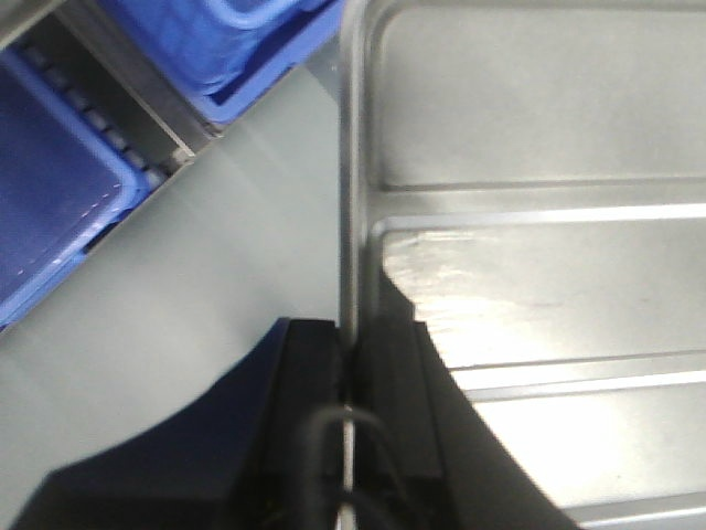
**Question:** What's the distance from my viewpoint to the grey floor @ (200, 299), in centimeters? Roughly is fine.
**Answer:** 98 cm

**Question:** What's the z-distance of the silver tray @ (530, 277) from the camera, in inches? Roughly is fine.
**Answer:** 6 in

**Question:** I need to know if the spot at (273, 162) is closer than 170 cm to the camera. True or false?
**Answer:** true

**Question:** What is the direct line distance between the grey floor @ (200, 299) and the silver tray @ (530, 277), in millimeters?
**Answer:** 883 mm

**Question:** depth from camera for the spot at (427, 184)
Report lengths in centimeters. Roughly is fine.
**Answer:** 14 cm

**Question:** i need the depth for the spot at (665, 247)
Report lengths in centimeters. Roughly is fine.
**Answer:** 16 cm

